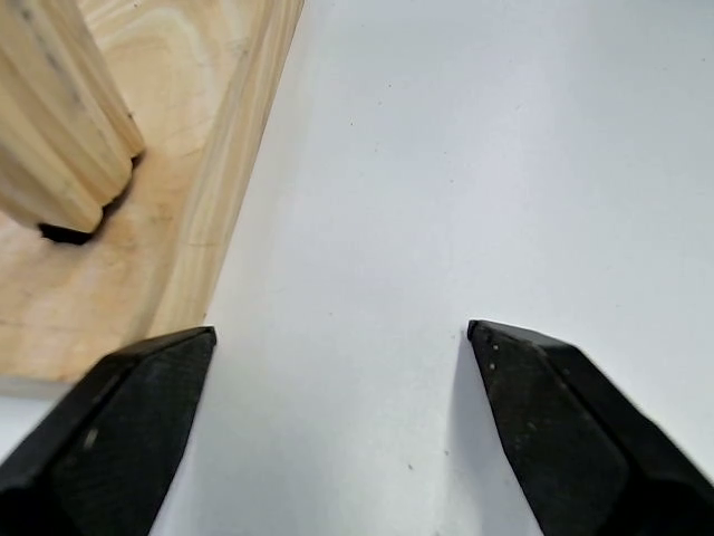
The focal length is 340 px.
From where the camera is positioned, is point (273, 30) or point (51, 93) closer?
point (51, 93)

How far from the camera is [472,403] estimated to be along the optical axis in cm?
9.3

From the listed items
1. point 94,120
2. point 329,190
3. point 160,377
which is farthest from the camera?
point 329,190

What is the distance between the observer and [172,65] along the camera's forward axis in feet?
0.463

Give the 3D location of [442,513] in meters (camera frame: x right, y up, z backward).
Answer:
(0.022, -0.052, -0.082)

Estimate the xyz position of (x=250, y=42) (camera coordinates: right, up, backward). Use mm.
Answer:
(-39, 100, -133)

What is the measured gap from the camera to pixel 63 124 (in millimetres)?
89

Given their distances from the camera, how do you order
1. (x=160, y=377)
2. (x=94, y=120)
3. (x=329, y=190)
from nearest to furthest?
(x=160, y=377)
(x=94, y=120)
(x=329, y=190)

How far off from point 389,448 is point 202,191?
3.77 inches

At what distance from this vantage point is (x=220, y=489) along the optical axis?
0.287ft

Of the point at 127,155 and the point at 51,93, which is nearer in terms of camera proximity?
the point at 51,93

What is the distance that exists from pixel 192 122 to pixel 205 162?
0.90 inches

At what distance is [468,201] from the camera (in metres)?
0.122

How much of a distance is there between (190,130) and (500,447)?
0.142 m

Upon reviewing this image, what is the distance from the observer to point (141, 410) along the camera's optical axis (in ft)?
0.222

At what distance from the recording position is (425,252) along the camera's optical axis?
0.115 metres

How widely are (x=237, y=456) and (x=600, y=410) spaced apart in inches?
3.28

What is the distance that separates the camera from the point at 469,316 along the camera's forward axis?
104 mm

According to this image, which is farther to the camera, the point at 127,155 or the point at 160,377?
the point at 127,155

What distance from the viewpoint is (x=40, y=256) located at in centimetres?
10.5

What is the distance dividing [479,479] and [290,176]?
11.8 cm

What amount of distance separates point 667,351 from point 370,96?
0.467 feet

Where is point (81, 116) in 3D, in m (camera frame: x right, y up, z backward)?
(-0.074, 0.050, -0.093)
